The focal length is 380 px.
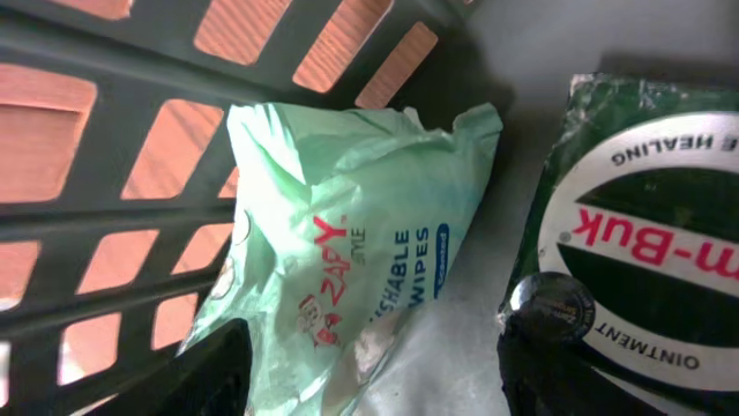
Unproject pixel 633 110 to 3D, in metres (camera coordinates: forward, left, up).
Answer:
(0.077, -0.054, 0.020)

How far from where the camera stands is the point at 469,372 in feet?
0.412

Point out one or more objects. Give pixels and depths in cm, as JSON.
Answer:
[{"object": "basket", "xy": [104, 208], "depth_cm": 7.5}, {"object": "green wipes packet", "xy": [345, 254], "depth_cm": 8.0}, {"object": "dark green ointment pack", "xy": [647, 254], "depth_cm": 7.8}]

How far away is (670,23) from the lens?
3.48 inches

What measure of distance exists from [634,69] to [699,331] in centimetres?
6.2

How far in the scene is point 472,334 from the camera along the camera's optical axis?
0.404 feet

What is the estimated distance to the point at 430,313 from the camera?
130 mm

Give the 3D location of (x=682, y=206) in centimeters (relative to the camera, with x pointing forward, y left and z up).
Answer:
(7.4, -6.2, 0.1)

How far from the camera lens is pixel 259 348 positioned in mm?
95

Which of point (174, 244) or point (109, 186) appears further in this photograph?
point (174, 244)

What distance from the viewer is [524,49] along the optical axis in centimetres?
10.3

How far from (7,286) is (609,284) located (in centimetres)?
12.5

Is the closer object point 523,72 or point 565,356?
point 565,356

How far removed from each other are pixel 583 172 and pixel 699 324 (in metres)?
0.038

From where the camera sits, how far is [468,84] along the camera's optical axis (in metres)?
0.110

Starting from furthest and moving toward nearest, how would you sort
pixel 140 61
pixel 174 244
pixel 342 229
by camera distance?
1. pixel 174 244
2. pixel 342 229
3. pixel 140 61

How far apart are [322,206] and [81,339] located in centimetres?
7.9

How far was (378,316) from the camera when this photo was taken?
88mm
